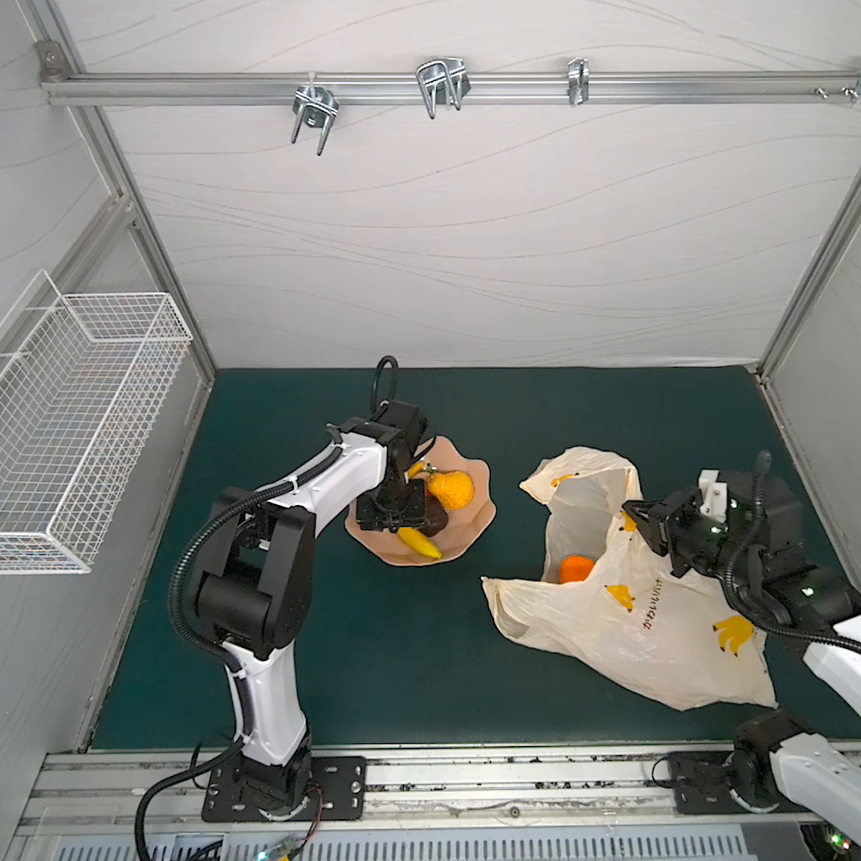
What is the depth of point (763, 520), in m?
0.579
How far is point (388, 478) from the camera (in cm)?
72.0
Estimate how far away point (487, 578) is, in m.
0.790
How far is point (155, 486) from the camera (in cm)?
108.9
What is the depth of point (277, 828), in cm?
72.0
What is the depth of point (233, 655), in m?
0.543
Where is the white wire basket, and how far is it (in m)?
(30, 457), 0.702 m
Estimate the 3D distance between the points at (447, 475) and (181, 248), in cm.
62.8
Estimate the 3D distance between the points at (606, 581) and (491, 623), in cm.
17.4
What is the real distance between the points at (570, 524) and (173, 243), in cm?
85.2
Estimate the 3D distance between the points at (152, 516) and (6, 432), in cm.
41.7
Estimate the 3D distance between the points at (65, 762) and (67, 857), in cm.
11.5
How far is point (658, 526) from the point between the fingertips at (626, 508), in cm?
10.0
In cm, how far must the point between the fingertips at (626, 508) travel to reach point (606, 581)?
11.1
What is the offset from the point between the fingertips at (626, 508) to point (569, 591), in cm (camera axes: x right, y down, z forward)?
-8.9, 9.0, -7.4
